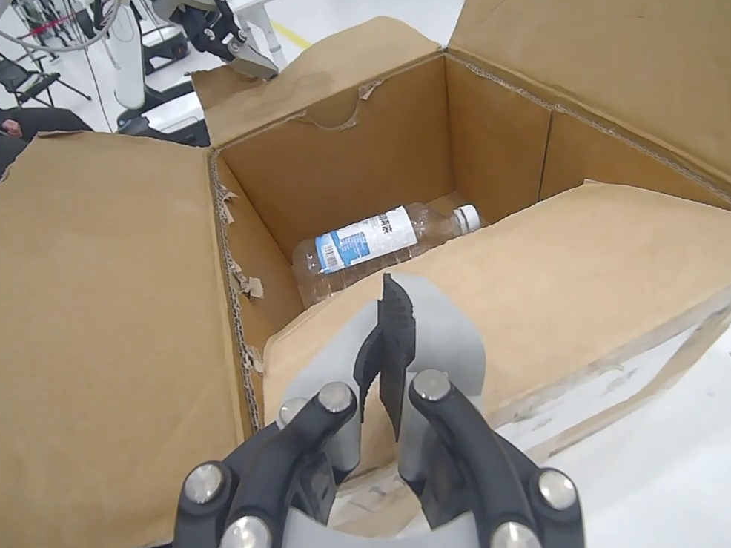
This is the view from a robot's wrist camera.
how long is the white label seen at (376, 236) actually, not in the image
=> Estimated 9.2 cm.
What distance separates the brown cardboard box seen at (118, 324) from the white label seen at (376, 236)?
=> They're about 22.2 cm apart.
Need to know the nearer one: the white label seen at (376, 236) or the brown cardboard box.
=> The closer one is the brown cardboard box.
